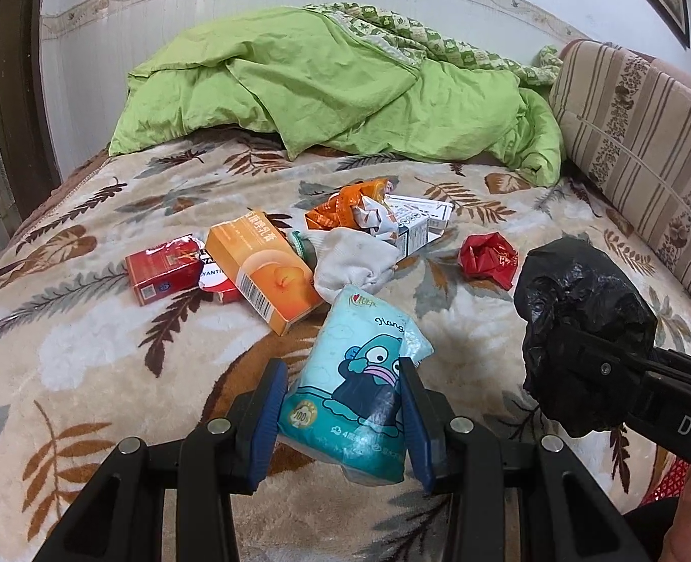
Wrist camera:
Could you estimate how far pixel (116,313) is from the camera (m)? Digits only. 0.216
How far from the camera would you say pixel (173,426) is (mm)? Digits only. 152
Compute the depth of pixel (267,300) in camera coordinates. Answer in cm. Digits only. 21.2
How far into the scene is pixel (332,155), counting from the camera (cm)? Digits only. 54.7
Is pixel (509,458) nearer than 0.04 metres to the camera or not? No.
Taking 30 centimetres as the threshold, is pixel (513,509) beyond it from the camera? No.
